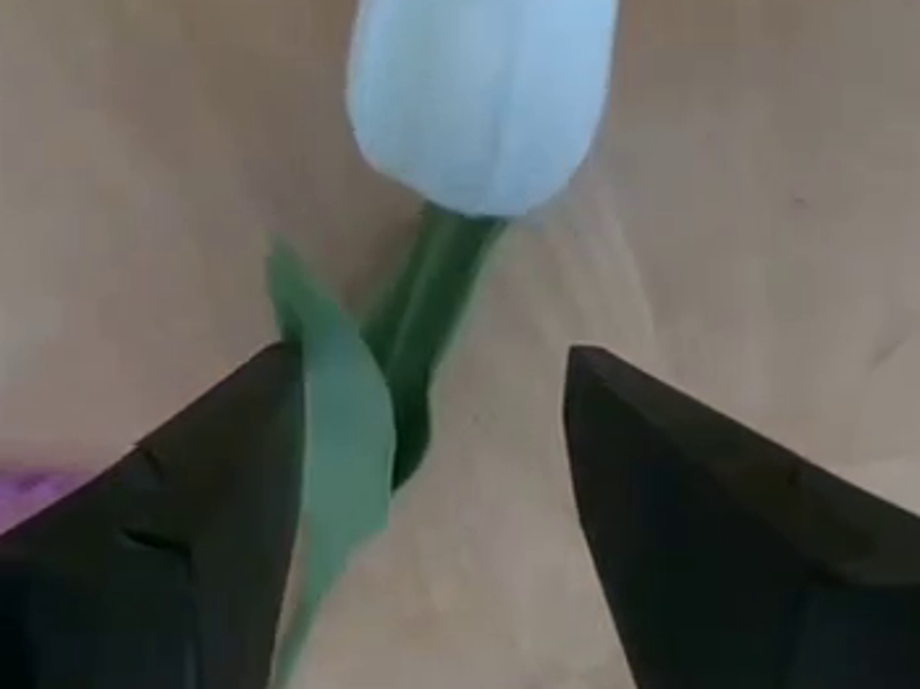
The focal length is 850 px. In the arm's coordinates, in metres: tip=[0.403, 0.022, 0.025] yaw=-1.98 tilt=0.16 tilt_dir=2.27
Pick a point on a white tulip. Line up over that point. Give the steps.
White tulip: pixel (488, 3)
Spot straight below the gripper: (441, 272)
Offset right in the image ~ 0.002 m
Offset up in the image ~ 0.049 m
Image right, in the arm's axes = (cos(yaw), sin(yaw)) = (cos(-1.98), sin(-1.98)) = (-0.398, -0.917)
Image up, in the arm's axes = (-sin(yaw), cos(yaw)) = (0.917, -0.398)
Move = offset right * image right + offset up * image up = 0.002 * (-0.398, -0.917) + 0.049 * (0.917, -0.398) = (0.044, -0.021) m
Target = tip + move = (0.403, 0.022) + (0.044, -0.021) = (0.447, 0.001) m
Length of the move = sqrt(0.044**2 + (-0.021)**2) = 0.049 m
Already lined up (within 0.02 m)? 0.049 >= 0.02, so no
